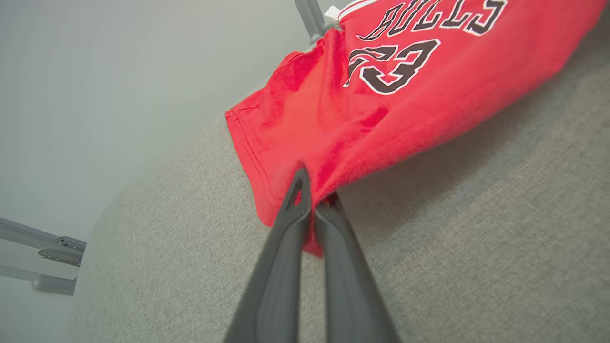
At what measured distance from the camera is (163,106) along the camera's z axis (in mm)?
573

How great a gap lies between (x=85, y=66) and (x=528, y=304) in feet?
2.37

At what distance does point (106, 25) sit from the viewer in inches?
17.38

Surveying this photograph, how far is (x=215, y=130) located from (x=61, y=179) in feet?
1.77

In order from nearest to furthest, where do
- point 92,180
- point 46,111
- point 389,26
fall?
point 389,26 < point 46,111 < point 92,180

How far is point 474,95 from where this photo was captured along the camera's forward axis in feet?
0.41

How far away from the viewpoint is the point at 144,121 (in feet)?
1.88

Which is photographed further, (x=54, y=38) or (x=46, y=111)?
(x=46, y=111)

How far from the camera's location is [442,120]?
0.12 meters

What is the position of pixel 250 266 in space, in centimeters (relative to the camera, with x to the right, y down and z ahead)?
(-4.2, 8.1, 18.0)

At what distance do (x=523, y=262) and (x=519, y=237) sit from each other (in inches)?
0.52

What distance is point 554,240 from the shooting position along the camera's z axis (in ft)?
0.39

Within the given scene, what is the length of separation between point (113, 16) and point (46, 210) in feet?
1.75

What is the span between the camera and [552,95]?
15.5 centimetres

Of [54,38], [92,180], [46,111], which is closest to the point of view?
[54,38]

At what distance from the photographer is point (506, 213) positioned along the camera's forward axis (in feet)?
0.44

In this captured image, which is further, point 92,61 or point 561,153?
point 92,61

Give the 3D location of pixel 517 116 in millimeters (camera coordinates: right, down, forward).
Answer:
(149, -32, 158)

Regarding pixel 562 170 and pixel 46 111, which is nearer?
pixel 562 170

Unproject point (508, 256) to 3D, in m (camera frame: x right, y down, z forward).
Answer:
(0.113, 0.052, 0.124)

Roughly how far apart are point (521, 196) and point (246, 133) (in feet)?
0.81

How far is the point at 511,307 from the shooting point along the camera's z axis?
0.373 ft

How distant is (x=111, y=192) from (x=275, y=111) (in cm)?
63.4
